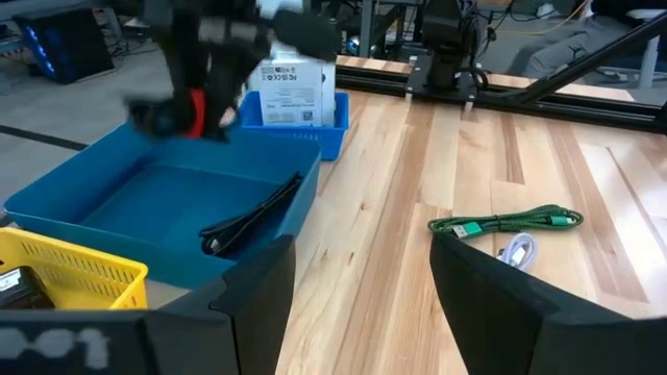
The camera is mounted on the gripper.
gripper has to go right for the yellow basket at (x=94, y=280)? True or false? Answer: False.
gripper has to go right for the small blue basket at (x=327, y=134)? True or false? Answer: False.
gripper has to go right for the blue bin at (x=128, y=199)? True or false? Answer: False.
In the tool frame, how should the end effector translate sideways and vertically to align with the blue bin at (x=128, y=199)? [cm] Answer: Left by 25.9 cm and down by 9.1 cm.
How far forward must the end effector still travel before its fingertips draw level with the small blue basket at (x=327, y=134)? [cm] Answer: Approximately 34.1 cm.
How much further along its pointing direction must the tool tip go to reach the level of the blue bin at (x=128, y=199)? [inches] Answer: Approximately 10.8 in.
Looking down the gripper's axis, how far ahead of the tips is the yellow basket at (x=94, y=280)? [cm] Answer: Approximately 14.6 cm.
